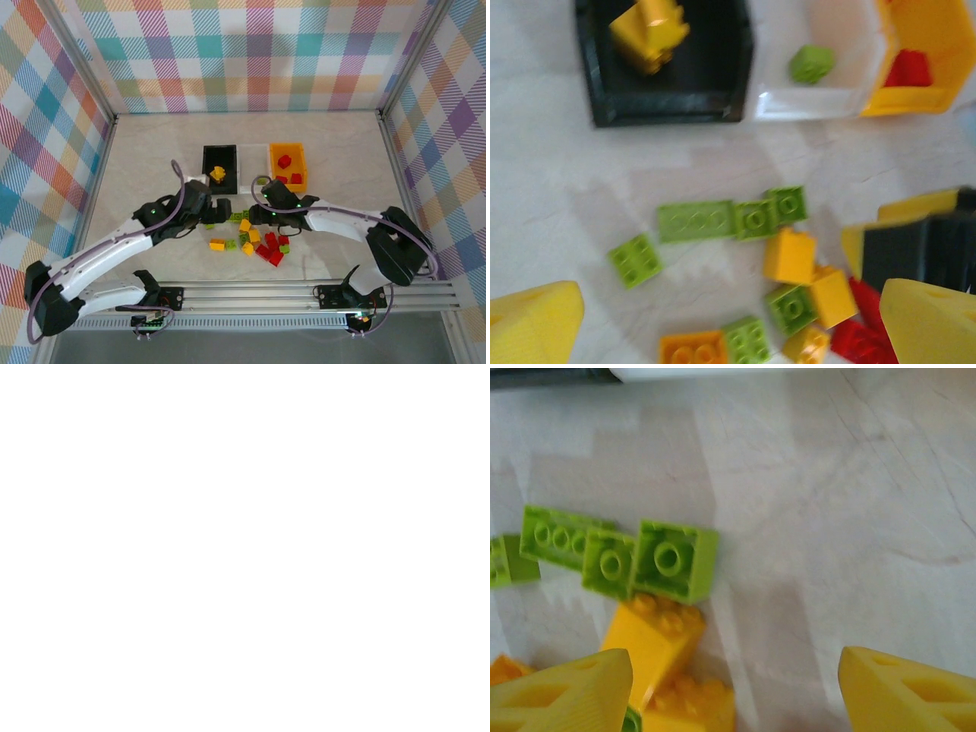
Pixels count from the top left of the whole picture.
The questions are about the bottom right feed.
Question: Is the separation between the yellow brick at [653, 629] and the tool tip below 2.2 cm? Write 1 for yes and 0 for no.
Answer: 0

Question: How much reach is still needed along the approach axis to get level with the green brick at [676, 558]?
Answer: 0.05 m

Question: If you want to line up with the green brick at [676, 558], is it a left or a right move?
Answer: Left

